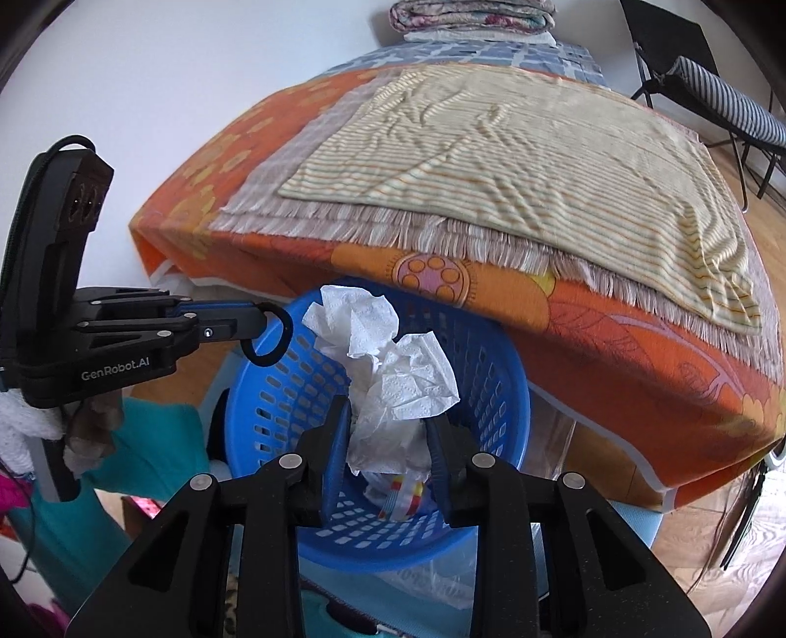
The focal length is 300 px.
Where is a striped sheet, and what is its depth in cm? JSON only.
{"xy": [558, 162], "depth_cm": 22.0}
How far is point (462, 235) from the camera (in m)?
0.207
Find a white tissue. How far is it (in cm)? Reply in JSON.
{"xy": [405, 382], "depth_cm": 11.7}
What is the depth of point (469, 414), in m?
0.376
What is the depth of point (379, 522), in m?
0.294
